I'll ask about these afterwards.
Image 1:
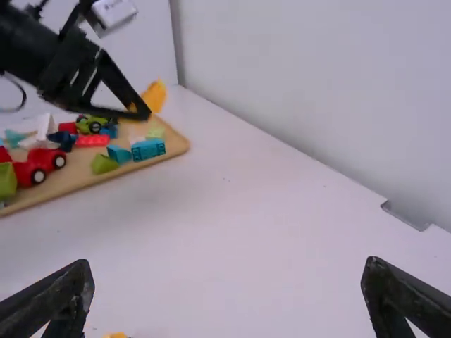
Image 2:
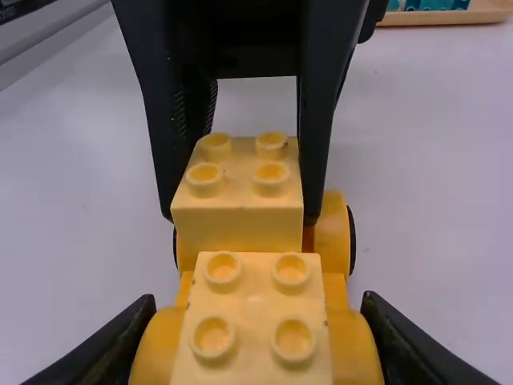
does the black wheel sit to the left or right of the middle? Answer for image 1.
Left.
